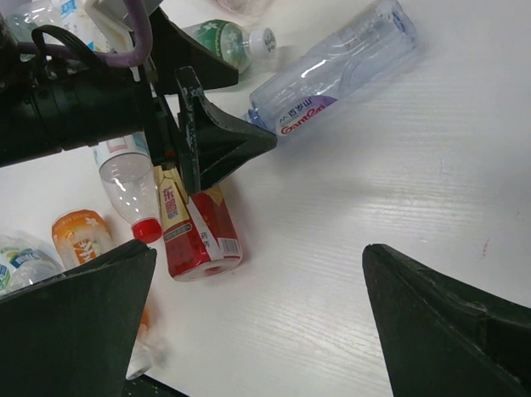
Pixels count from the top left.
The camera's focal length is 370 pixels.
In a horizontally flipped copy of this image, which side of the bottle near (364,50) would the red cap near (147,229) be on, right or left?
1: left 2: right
2: right

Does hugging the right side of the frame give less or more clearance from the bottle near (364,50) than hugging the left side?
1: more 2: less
2: less

